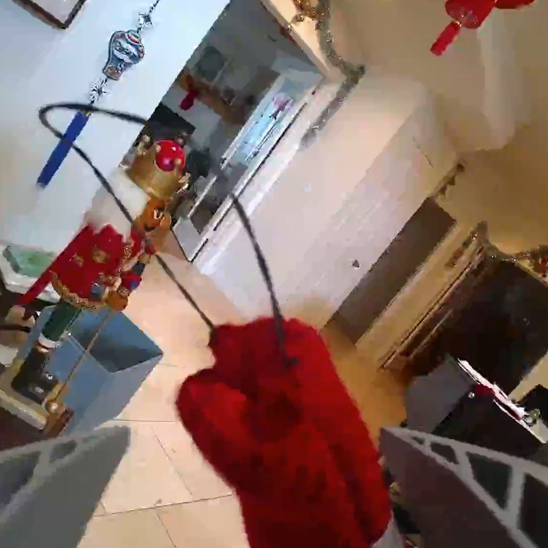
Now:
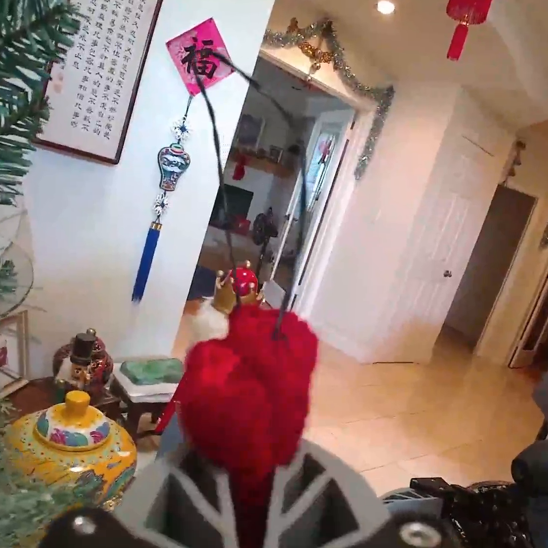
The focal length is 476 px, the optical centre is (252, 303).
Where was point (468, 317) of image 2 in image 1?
[360, 311]
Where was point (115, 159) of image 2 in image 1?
[64, 23]
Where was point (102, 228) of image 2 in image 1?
[27, 94]
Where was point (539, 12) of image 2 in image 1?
[526, 45]
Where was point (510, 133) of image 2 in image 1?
[456, 152]
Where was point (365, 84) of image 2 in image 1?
[340, 55]
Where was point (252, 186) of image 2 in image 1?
[196, 120]
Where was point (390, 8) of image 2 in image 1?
out of view
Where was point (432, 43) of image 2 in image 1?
[419, 35]
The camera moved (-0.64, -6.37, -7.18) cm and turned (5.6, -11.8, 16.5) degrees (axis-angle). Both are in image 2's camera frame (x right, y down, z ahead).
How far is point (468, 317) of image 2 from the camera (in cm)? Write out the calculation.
In image 1: (360, 311)
Lens distortion: small
With the camera's turn undone = (360, 311) rotated by (-5.6, 11.8, -16.5) degrees = (474, 311)
Parallax in x = 474 - 468 = 6 px, too small to triangulate
Estimated depth: about 536.5 cm
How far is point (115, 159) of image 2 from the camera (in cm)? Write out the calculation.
In image 1: (64, 23)
Lens distortion: too large to triangulate
Estimated depth: about 167.5 cm
